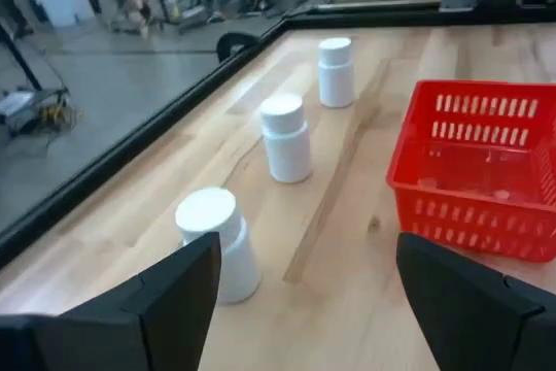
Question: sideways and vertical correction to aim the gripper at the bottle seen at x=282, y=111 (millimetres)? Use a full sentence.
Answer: Relative to where the gripper currently aims, the bottle seen at x=282, y=111 lies 9mm left and 22mm up.

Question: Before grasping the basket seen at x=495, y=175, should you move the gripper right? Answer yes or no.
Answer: yes

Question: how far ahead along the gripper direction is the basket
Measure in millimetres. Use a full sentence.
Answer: Counting only the direction the gripper points, the basket is ahead of the jaw tips by 161mm.

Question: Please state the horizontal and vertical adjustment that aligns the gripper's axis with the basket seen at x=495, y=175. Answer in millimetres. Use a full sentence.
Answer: To line the gripper up with the basket seen at x=495, y=175 in its own frame, it should move 165mm right and 27mm down.

